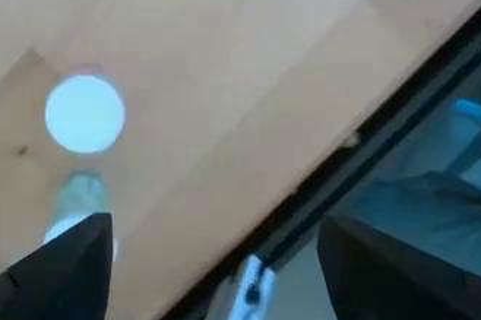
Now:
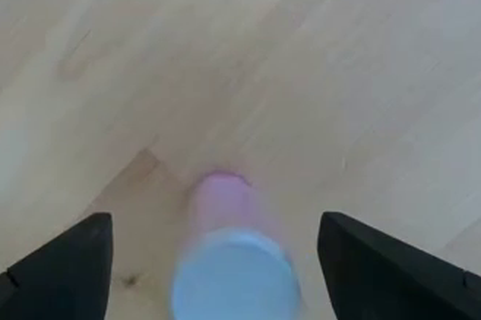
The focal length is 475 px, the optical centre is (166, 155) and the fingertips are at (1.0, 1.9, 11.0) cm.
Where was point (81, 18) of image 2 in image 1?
out of view
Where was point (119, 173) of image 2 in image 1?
[10, 66]
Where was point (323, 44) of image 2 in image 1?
out of view
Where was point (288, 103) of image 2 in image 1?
[134, 13]
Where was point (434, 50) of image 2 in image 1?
out of view
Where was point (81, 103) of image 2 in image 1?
out of view
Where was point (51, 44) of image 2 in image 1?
out of view
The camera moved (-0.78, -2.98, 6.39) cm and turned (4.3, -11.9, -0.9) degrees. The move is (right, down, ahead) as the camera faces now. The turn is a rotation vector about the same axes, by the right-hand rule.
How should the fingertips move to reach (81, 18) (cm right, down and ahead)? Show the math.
Match in image 1: out of view, so can't triangulate
Estimated depth ≈ 14.7 cm
Right of the camera = (x − centre x) × depth ÷ focal length = (81 − 166) × 14.7 ÷ 475 = -2.6 cm
Down from the camera = (y − centre y) × depth ÷ focal length = (18 − 155) × 14.7 ÷ 475 = -4.2 cm
From the fingertips = (right, down, depth) − fingertips = (-2.6, -4.2, 14.7) − (1.0, 1.9, 11.0) = (-3.6, -6.1, 3.7) cm
Between the fingers? no
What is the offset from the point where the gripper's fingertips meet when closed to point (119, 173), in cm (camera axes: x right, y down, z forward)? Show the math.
Match in image 1: (10, 66)
Lens distortion: small
Without the rotation = (10, 66) rotated by (-4.3, 11.9, 0.9) degrees = (116, 104)
Shift in y = 104 − 173 = -69 px
Pixels from centre = 104 − 155 = -51 px
Depth = (focal length × move down − pixels from centre × move ahead) ÷ shift = (475 × (-2.98) − (-51) × 6.39) ÷ (-69) = (-1415.5 − (-325.89)) ÷ (-69) = -1089.61 ÷ (-69) = 15.8 cm
Right of the camera = (x − centre x) × depth ÷ focal length = (119 − 166) × 15.8 ÷ 475 = -1.6 cm
Down from the camera = (y − centre y) × depth ÷ focal length = (173 − 155) × 15.8 ÷ 475 = 0.6 cm
From the fingertips = (right, down, depth) − fingertips = (-1.6, 0.6, 15.8) − (1.0, 1.9, 11.0) = (-2.6, -1.3, 4.8) cm
Between the fingers? no
